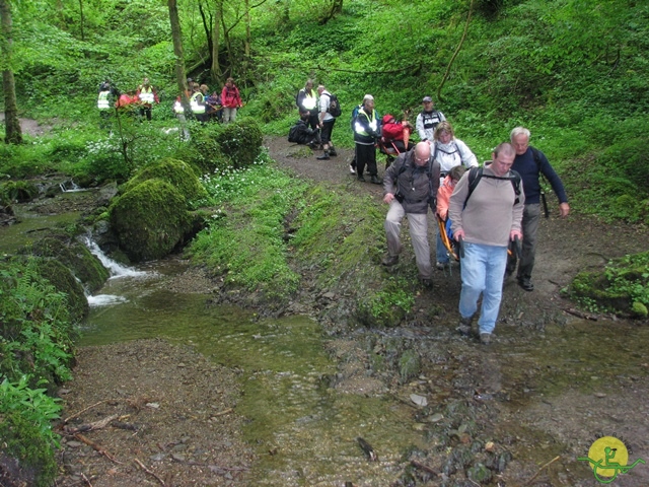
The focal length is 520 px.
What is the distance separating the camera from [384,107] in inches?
757

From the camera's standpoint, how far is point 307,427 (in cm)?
474

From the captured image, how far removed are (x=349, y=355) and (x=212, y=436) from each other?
1.98 meters

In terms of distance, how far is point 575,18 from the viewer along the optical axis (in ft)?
38.4

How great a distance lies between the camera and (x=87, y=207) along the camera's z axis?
1327 cm

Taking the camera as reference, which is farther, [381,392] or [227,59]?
[227,59]

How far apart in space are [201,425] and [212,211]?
293 inches

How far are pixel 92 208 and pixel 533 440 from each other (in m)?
11.5

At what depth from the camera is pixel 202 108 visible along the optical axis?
19531 millimetres

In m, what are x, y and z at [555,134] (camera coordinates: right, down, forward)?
(5.91, -2.79, 13.44)

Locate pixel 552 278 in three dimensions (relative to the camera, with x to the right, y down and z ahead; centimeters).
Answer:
(335, 51, 772)

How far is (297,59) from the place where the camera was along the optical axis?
26453mm

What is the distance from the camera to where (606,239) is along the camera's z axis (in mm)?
8594

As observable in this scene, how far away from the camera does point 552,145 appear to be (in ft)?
41.9

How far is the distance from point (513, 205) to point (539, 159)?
1251mm

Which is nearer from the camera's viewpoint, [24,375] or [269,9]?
[24,375]

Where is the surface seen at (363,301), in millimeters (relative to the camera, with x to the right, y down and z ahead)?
(525, 784, 7055)

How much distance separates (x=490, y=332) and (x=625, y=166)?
6.28m

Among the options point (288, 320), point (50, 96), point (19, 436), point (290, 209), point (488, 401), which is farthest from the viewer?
point (50, 96)

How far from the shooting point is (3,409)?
12.5 feet

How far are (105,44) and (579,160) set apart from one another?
12203 millimetres

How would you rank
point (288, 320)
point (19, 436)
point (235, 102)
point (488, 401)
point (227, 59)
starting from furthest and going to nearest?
point (227, 59), point (235, 102), point (288, 320), point (488, 401), point (19, 436)

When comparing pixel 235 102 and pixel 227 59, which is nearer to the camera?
pixel 235 102
